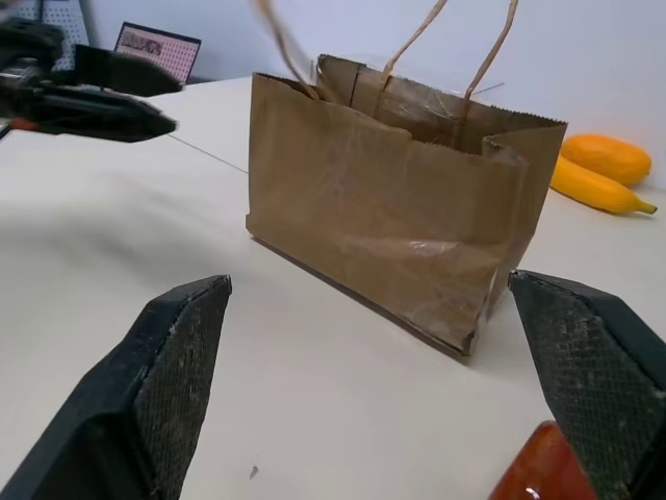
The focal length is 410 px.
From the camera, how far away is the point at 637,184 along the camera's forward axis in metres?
0.575

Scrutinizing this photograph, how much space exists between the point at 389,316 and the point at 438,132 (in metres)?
0.134

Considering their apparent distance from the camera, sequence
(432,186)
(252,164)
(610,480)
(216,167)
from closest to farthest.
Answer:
(610,480)
(432,186)
(252,164)
(216,167)

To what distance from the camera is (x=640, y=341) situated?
65mm

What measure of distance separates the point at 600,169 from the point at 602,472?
60.0 centimetres

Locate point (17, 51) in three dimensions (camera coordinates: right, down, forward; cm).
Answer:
(-18.7, -12.1, 24.5)

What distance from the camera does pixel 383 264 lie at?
276 mm

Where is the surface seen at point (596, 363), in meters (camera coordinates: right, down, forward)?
(0.046, 0.019, 0.070)

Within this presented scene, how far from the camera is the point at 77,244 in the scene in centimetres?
32.6

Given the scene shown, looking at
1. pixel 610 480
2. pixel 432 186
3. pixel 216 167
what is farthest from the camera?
pixel 216 167

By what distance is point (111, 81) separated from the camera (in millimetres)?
291

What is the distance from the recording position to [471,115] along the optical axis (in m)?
0.272

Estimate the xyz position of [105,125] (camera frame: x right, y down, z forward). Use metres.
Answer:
(-0.130, -0.074, 0.240)

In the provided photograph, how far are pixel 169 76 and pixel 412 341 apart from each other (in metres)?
0.262

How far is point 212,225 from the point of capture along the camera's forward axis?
14.74 inches

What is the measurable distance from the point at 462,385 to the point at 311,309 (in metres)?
0.111

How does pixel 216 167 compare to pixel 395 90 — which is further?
pixel 216 167

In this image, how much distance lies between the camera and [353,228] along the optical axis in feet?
0.934

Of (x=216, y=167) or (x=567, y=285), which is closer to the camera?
(x=567, y=285)

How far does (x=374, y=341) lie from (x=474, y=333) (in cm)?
6.4

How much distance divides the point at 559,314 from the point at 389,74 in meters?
0.275

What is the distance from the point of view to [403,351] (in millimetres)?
269

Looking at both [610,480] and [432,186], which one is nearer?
[610,480]
